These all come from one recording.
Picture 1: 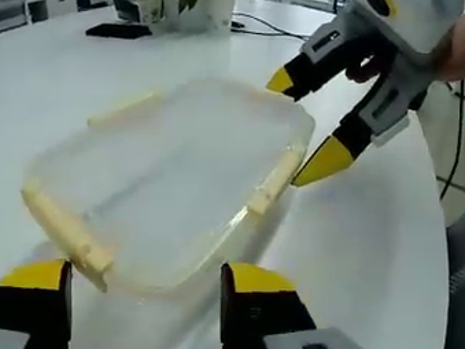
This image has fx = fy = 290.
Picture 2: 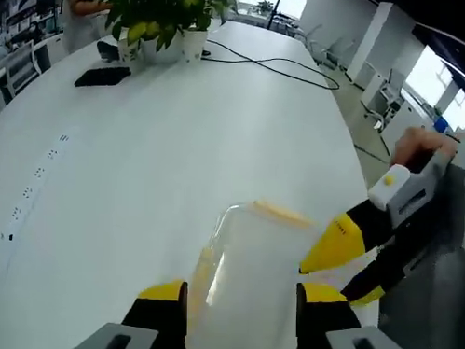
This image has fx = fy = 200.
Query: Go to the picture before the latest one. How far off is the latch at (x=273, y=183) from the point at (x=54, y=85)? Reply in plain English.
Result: Straight-line distance, the point at (x=54, y=85) to the latch at (x=273, y=183): 360 millimetres.
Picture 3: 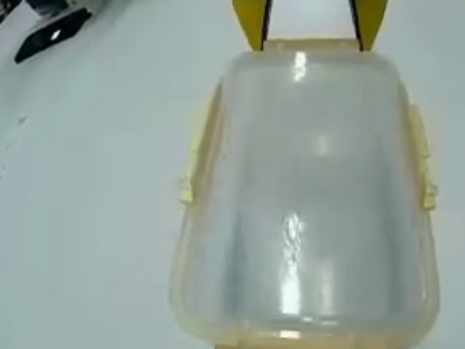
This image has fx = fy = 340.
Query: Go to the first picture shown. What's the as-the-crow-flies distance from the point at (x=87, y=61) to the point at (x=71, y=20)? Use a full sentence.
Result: A string stretched from the point at (x=87, y=61) to the point at (x=71, y=20) would measure 527 millimetres.
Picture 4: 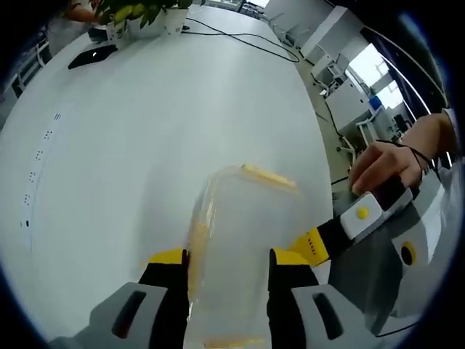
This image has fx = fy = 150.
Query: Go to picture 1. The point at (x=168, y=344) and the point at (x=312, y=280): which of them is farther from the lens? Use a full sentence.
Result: Of the point at (x=168, y=344) and the point at (x=312, y=280), the one farther from the camera is the point at (x=312, y=280).
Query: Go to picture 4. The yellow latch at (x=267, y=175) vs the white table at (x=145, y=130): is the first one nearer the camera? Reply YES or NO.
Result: NO
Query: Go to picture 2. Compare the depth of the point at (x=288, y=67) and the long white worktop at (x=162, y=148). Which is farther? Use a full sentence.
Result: Between the point at (x=288, y=67) and the long white worktop at (x=162, y=148), the greater distance from the camera belongs to the point at (x=288, y=67).
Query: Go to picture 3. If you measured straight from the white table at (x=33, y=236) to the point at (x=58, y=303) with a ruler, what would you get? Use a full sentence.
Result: The distance of the white table at (x=33, y=236) from the point at (x=58, y=303) is about 81 millimetres.
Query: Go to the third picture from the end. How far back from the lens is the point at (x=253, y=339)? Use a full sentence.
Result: Looking through the camera, the point at (x=253, y=339) is about 155 millimetres away.
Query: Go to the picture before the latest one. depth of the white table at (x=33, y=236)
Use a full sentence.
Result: The estimated depth of the white table at (x=33, y=236) from the camera is 284 millimetres.
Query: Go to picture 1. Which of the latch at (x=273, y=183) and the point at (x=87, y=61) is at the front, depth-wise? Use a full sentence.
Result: Of the latch at (x=273, y=183) and the point at (x=87, y=61), the one in front from the camera's view is the latch at (x=273, y=183).
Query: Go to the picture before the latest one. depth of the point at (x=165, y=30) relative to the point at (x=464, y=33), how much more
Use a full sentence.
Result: Along the viewing axis, the point at (x=165, y=30) lies beyond the point at (x=464, y=33) by 123 millimetres.
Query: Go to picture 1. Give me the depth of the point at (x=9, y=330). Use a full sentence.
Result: The picture puts the point at (x=9, y=330) at a depth of 49 millimetres.
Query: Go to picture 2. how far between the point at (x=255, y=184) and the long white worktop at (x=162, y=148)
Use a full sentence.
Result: The distance of the point at (x=255, y=184) from the long white worktop at (x=162, y=148) is about 153 millimetres.
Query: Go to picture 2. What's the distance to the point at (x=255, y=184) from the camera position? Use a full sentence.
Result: Along the camera's viewing axis, the point at (x=255, y=184) is 282 millimetres out.
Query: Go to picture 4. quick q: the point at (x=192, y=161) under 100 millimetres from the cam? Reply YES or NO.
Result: NO
